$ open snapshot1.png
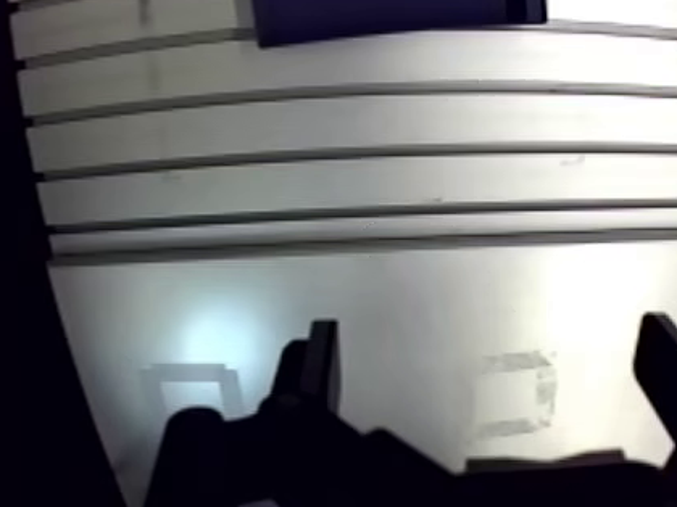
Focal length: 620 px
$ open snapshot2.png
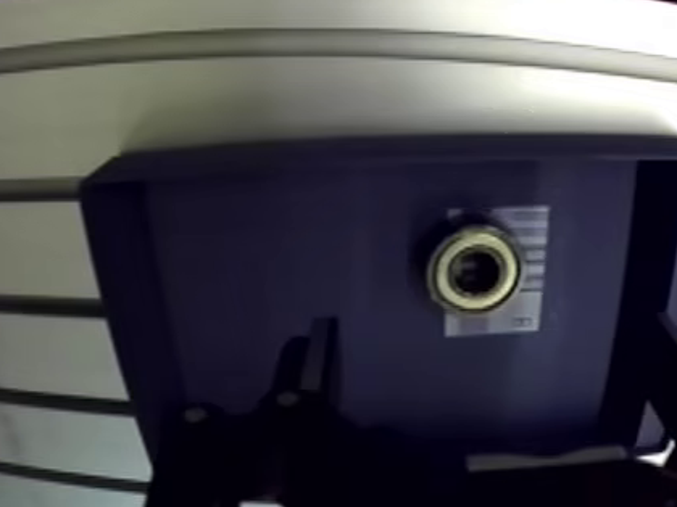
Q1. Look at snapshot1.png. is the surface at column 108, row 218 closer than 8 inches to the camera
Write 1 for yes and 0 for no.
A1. 0

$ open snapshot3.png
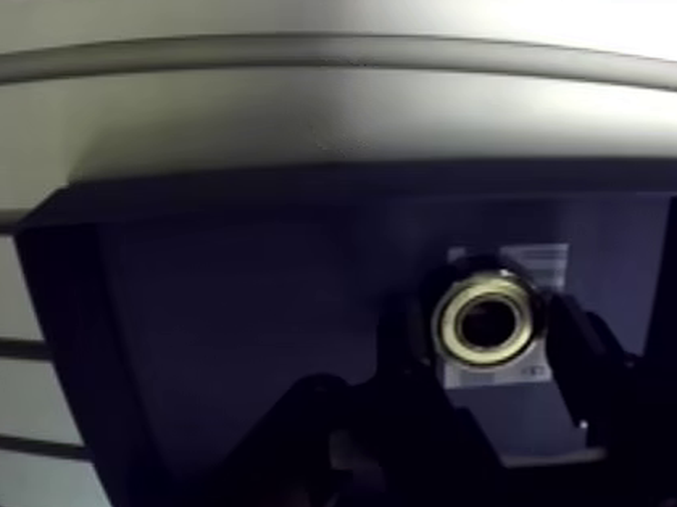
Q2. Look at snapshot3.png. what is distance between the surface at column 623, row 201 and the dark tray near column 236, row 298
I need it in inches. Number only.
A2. 4.7

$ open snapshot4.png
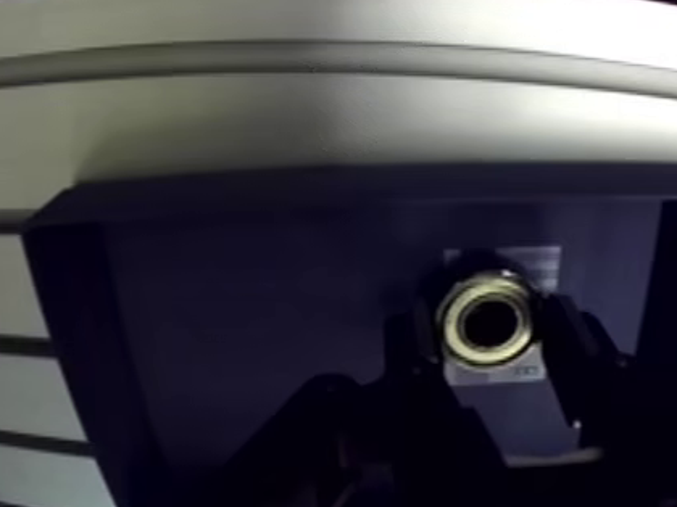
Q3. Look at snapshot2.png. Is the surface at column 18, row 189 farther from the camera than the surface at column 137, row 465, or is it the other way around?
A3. surface at column 137, row 465

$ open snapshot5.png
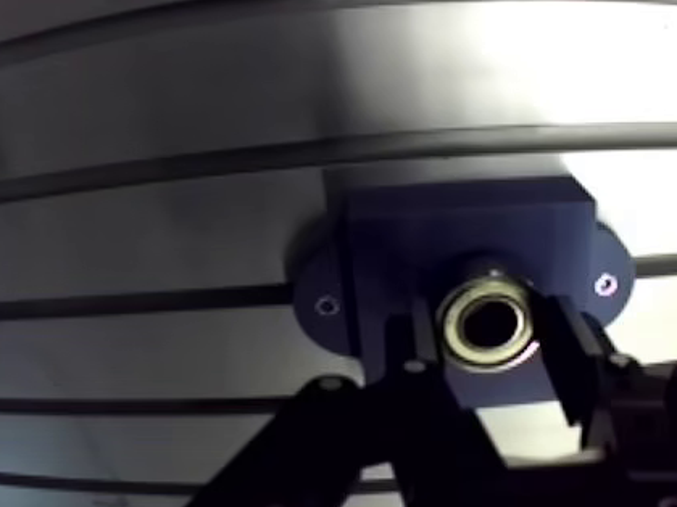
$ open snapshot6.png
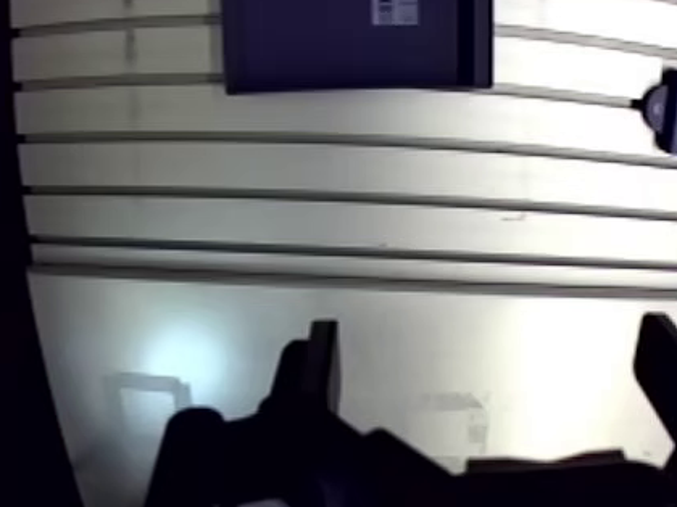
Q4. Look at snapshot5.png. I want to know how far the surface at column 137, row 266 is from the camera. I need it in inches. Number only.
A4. 8.5

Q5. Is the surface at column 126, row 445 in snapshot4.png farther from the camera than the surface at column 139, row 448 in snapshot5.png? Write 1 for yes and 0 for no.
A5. 0

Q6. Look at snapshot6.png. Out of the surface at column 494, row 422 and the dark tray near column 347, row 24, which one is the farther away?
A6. surface at column 494, row 422

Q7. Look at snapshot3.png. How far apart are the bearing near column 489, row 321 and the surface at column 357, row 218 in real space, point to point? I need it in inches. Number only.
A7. 1.9

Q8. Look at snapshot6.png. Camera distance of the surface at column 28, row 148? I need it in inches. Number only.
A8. 20.6

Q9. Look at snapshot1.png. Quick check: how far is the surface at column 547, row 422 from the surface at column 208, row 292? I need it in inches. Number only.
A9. 13.8

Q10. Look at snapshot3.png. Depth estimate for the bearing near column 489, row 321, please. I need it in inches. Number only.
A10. 7.0

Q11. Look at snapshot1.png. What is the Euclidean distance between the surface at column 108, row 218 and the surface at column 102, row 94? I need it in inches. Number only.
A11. 4.2

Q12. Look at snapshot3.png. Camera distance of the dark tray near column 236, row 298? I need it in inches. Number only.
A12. 7.3

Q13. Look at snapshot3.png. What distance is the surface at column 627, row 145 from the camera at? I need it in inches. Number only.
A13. 6.5

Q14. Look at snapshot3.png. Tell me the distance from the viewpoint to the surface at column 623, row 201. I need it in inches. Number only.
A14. 6.5

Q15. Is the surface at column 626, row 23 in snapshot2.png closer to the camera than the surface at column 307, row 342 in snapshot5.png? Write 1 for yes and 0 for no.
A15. 1

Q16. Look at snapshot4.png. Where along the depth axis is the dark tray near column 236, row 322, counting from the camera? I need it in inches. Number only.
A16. 7.7

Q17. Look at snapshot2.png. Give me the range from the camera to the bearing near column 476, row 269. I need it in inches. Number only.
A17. 8.3

